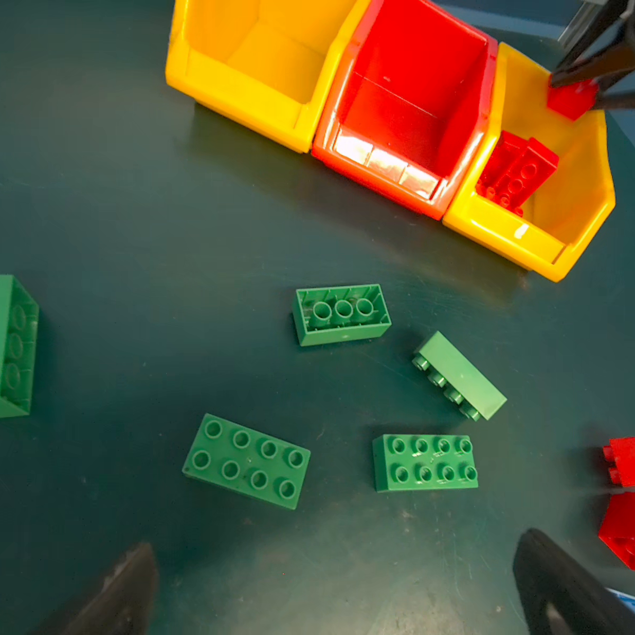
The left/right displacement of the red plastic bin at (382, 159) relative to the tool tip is 4.7 cm right.
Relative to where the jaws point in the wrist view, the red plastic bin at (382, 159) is 8.6 cm up.
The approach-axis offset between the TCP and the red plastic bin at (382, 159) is 25.2 cm.
